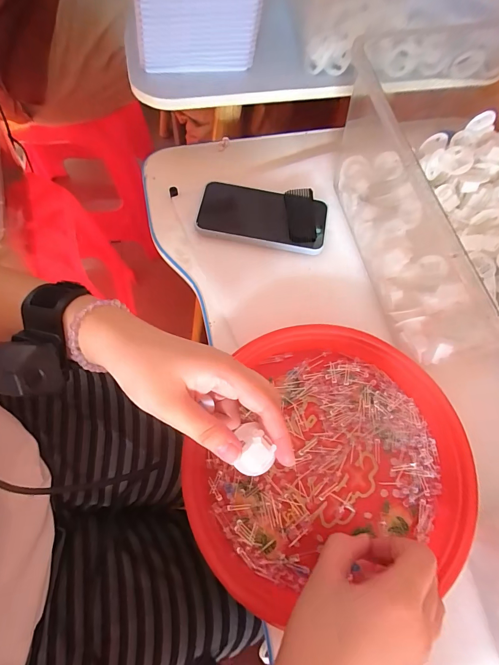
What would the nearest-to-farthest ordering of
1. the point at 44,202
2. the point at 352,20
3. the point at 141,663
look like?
the point at 141,663, the point at 352,20, the point at 44,202

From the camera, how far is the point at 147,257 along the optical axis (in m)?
1.047

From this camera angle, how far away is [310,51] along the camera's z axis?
0.387m

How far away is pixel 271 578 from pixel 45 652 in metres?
0.223

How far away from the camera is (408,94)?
0.445m

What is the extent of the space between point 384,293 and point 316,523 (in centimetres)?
23.1

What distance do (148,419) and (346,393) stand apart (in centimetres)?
21.9

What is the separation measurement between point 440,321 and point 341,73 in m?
0.313

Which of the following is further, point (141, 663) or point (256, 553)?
point (141, 663)

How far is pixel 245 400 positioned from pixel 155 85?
1.391ft

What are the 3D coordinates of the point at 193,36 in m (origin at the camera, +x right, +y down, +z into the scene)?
(-0.061, -0.321, 0.365)

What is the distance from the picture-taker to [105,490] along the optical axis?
365mm

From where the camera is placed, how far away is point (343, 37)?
1.251 ft

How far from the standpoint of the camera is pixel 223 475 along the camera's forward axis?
29.2 cm

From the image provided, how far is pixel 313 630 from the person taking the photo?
0.194 meters

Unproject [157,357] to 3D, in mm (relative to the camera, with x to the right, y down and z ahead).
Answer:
(-58, 16, 210)

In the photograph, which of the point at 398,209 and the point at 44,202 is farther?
the point at 44,202

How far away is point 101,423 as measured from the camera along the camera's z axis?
364mm

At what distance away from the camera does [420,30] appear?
0.373 meters

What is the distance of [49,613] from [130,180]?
871 mm

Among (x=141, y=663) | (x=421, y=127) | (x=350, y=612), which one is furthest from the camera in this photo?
(x=421, y=127)

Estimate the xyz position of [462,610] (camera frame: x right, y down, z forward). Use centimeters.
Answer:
(17.0, 22.3, 27.2)

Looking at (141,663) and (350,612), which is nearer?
(350,612)
